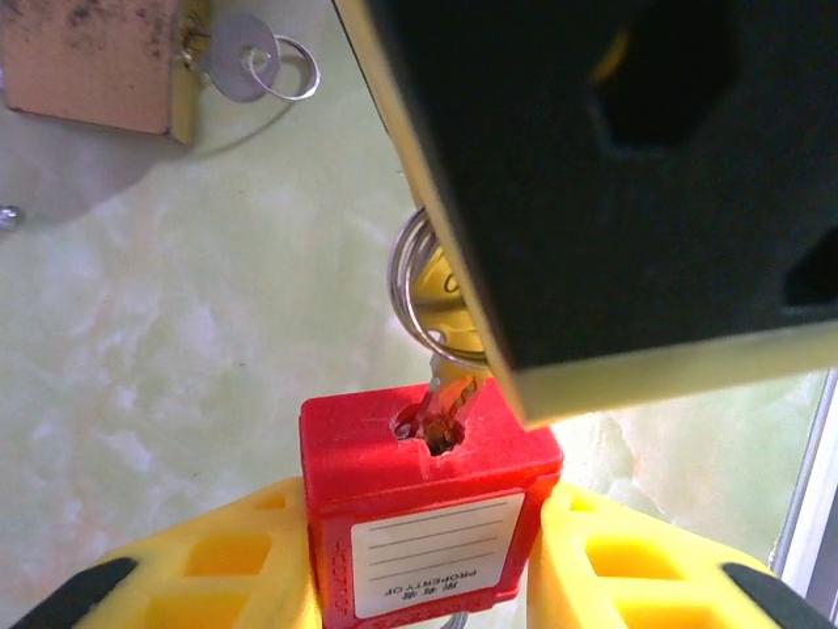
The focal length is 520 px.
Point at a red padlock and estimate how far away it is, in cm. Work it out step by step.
Location: (423, 536)
Edge pixels: (307, 518), (552, 488)
Apparent size = √((552 − 307)² + (518 − 488)²) = 247 px
Physical size ≈ 3.4 cm
Distance = focal length × physical size / apparent size = 520 × 3.4 / 247 = 7.2 cm
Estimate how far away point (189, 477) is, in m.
0.140
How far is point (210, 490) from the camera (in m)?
0.140
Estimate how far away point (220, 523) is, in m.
0.073
